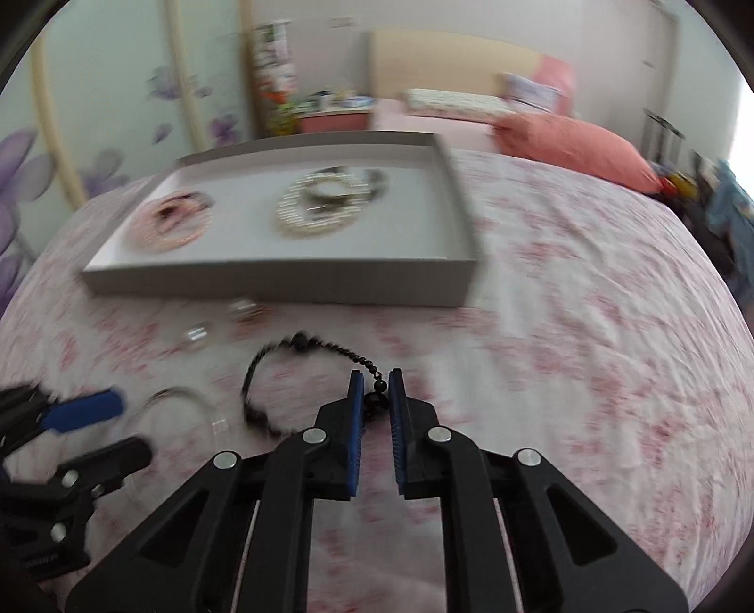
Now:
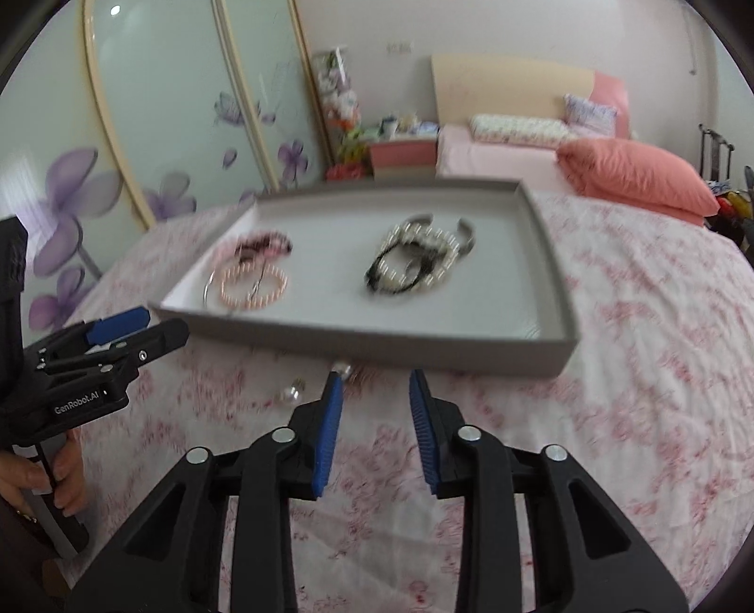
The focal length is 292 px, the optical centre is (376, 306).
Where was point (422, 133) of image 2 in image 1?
[356, 105]
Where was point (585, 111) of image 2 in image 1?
[526, 90]
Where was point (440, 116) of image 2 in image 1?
[376, 90]
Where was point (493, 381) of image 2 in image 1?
[398, 311]
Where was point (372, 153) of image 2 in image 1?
[303, 124]
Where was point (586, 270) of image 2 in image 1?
[502, 214]
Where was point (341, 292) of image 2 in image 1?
[251, 238]
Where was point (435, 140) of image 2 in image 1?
[367, 112]
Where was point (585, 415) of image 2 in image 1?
[503, 346]
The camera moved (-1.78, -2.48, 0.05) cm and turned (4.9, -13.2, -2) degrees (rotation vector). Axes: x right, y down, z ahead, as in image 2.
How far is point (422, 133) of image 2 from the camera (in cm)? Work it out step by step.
Same point in image 1: (356, 105)
Lens distortion: too large to triangulate
Depth ≈ 163.0 cm
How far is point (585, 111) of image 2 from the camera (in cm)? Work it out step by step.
Same point in image 1: (526, 90)
Lens distortion: too large to triangulate
Depth ≈ 121.3 cm
